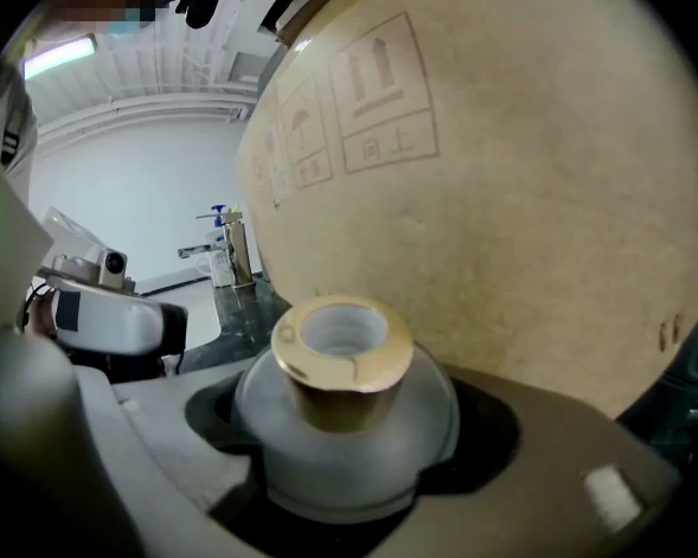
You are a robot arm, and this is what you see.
Find a bottle and give the pixel.
(239, 255)
From this vantage point, how far off is point (260, 122)?
~13.7 centimeters
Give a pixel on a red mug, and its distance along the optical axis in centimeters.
I don't see any red mug in this image.
